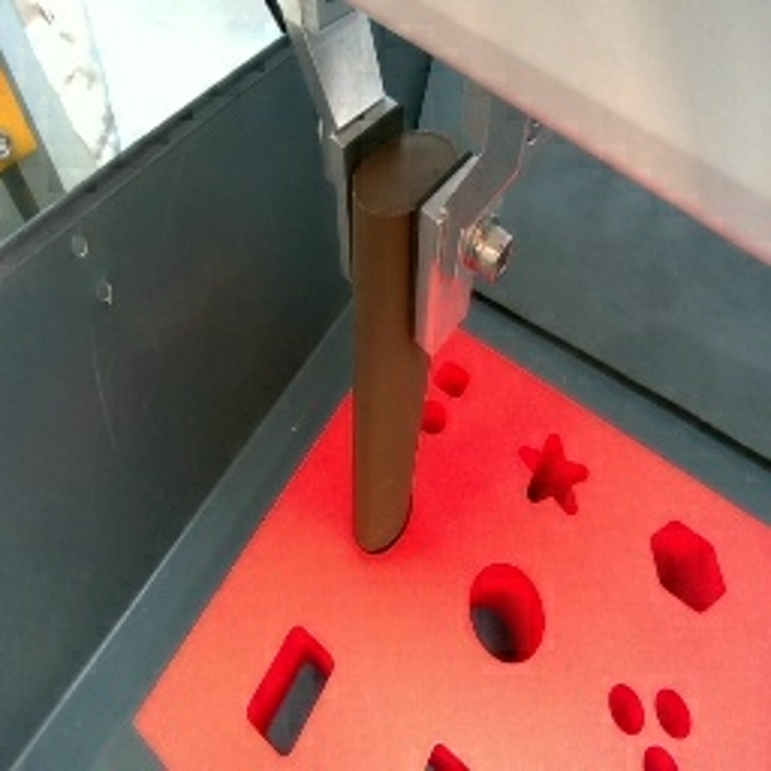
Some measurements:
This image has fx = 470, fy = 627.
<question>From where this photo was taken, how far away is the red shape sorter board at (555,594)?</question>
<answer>22.4 centimetres.</answer>
